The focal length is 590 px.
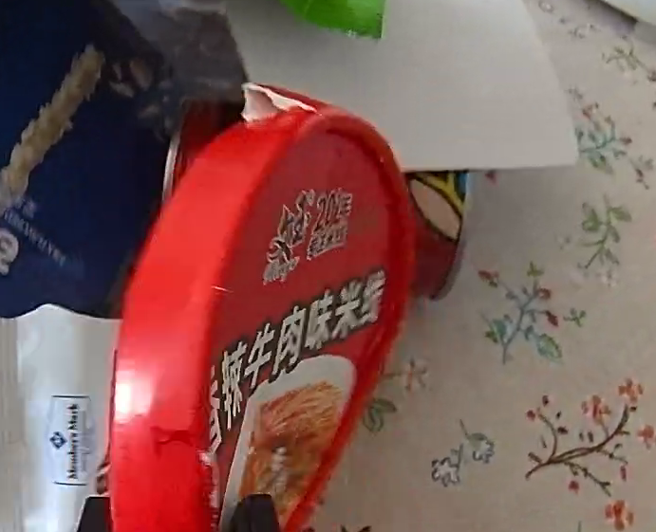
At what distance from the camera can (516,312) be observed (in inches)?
8.98

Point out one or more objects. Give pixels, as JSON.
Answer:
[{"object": "tilted red noodle lid", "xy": [257, 342]}]

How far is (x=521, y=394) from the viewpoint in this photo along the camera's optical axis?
0.21m

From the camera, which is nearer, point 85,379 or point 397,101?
point 85,379

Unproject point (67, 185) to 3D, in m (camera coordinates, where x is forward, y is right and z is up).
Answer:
(0.164, -0.067, 0.022)

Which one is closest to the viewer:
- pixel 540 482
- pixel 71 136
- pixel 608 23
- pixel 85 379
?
pixel 85 379

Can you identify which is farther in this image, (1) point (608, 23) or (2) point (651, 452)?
(1) point (608, 23)

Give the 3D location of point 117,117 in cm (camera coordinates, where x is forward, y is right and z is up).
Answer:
(17.8, -5.8, 4.3)

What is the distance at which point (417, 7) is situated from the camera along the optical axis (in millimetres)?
196

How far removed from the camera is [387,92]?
17.5 centimetres

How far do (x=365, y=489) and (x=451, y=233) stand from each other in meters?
0.07

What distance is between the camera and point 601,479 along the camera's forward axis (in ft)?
0.66

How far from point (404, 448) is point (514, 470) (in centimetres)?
3.7

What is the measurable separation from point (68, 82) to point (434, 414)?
0.14m

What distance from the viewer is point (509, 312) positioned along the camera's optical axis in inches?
8.95

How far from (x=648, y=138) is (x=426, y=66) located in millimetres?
183

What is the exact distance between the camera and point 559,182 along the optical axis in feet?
0.89

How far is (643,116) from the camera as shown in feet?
1.04
